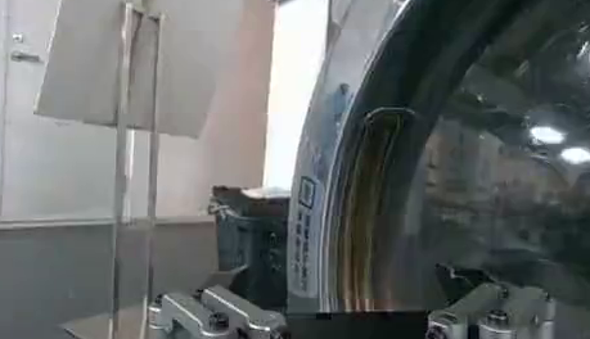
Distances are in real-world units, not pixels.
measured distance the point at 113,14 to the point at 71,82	24 cm
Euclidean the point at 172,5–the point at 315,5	80 cm
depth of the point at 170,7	144 cm
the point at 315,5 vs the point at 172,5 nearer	the point at 172,5
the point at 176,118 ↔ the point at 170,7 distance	39 cm
